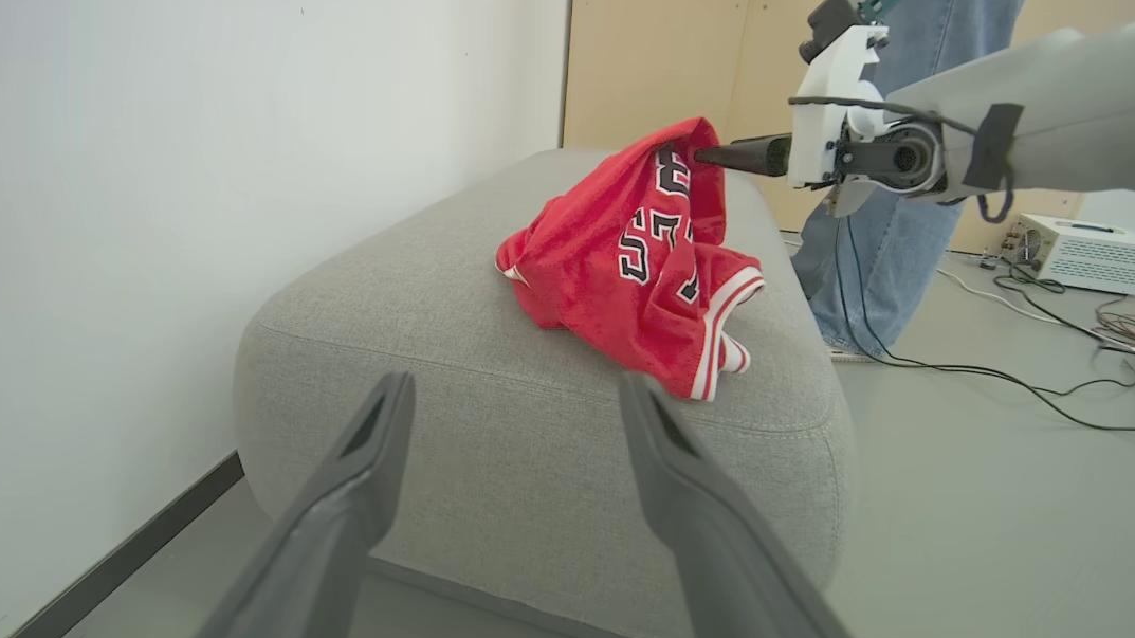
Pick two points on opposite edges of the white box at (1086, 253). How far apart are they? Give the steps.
Physical span ≈ 20.7 cm
Opposite edges: (1081, 289), (1091, 223)
Span in pixels = sqrt((1091 - 1081)^2 + (289 - 223)^2) = 67 px
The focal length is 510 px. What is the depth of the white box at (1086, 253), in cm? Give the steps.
Depth = focal length * physical span / span in pixels = 510 * 20.7 / 67 = 157.6 cm
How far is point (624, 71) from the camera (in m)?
1.79
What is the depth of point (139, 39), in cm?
49.3
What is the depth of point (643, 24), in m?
1.74
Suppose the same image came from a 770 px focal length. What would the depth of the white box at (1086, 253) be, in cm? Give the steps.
Depth = focal length * physical span / span in pixels = 770 * 20.7 / 67 = 237.9 cm
